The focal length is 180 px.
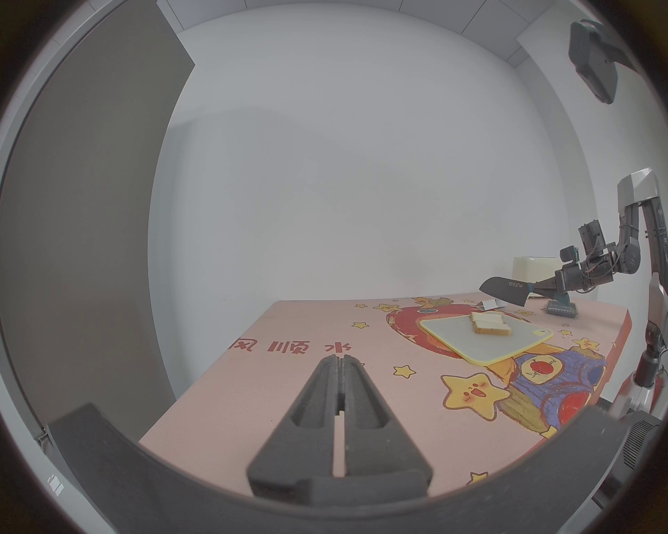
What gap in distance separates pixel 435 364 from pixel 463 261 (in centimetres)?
61.0

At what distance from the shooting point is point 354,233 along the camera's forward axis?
2.038 feet

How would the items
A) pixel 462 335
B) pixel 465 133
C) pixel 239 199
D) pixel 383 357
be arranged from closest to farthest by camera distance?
pixel 383 357 → pixel 462 335 → pixel 239 199 → pixel 465 133

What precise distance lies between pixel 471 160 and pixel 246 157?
953mm

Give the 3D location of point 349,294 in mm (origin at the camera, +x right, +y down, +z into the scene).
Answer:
(44, 99, 625)

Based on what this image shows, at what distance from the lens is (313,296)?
61.5 cm

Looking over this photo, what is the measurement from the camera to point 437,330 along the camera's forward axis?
1.084ft

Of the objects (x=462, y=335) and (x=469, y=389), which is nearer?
(x=469, y=389)

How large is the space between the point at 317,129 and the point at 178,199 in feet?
1.964

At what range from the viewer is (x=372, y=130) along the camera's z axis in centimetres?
60.7

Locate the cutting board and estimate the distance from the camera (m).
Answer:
(453,334), 0.302 m

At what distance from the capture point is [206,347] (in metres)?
0.581

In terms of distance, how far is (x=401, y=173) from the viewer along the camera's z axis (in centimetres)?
62.6

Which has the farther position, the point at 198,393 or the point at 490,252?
the point at 490,252

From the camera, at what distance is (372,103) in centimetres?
60.1

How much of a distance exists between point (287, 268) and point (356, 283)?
24.0cm

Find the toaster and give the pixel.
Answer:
[536, 267]

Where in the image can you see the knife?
(508, 285)

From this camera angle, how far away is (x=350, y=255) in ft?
2.041

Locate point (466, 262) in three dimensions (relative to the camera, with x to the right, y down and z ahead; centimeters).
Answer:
(54.2, -1.5, 66.6)
